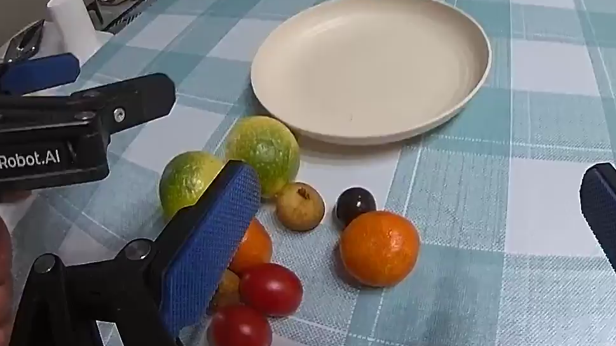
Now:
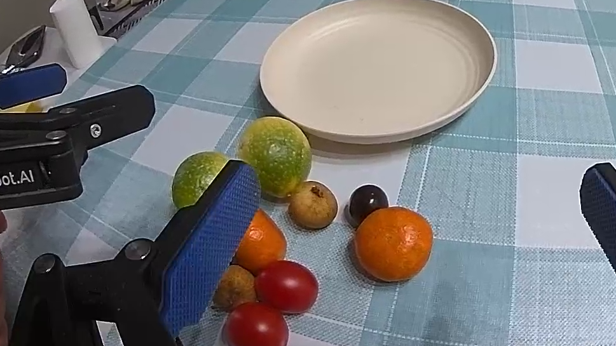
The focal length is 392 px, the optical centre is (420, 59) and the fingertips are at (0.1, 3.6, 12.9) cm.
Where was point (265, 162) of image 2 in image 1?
[251, 162]
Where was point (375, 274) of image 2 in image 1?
[360, 279]
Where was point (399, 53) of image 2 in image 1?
[392, 52]
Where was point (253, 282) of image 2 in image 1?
[238, 284]
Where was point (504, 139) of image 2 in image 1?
[497, 142]
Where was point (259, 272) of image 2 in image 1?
[244, 273]
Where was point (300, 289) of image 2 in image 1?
[284, 292]
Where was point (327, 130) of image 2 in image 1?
[316, 130]
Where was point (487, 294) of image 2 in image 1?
[474, 302]
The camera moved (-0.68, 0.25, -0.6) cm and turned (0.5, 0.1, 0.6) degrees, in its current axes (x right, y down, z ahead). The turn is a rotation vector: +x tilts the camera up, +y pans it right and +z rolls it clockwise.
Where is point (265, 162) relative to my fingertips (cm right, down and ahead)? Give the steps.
In image 1: (251, 162)
Lens distortion: too large to triangulate
Depth ≈ 21.9 cm
Right of the camera ≈ -9.4 cm
Down from the camera ≈ 6.3 cm
Offset = (right, down, depth) - fingertips = (-9.4, 6.3, 21.9) - (0.1, 3.6, 12.9) = (-9.5, 2.7, 9.0) cm
If I closed now, would that point be between the fingertips? no
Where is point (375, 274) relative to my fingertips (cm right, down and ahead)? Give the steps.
In image 1: (360, 279)
Lens distortion: too large to triangulate
Depth ≈ 18.6 cm
Right of the camera ≈ -2.4 cm
Down from the camera ≈ 11.5 cm
Offset = (right, down, depth) - fingertips = (-2.4, 11.5, 18.6) - (0.1, 3.6, 12.9) = (-2.5, 7.9, 5.7) cm
If I closed now, would that point be between the fingertips? no
